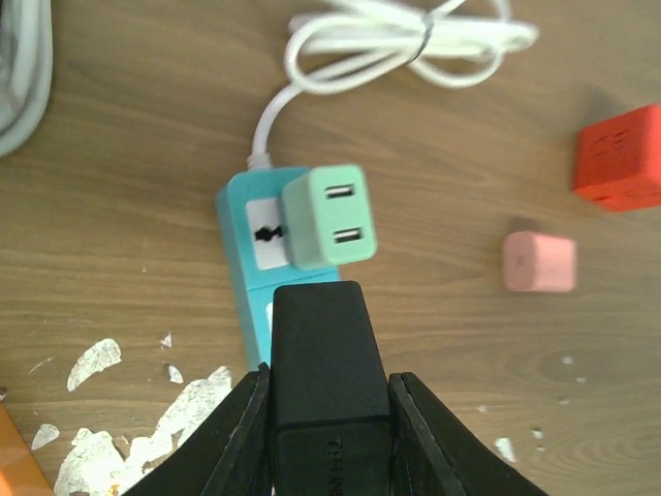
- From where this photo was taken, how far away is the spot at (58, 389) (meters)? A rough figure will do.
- 0.18 m
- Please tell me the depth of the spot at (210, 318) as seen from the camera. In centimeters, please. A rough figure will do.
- 21 cm
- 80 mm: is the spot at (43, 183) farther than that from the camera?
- yes
